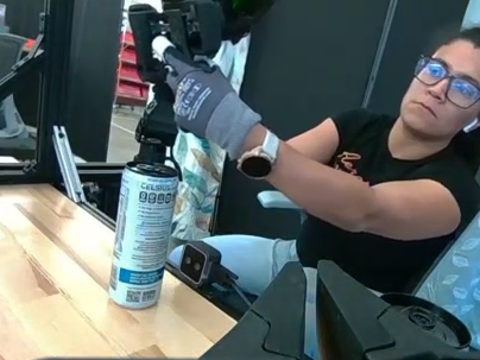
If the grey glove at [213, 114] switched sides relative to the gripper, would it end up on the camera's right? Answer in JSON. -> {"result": "yes"}
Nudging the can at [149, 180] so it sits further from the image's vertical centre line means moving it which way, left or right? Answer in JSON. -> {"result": "left"}
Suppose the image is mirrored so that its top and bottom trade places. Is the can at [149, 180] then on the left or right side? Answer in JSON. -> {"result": "left"}
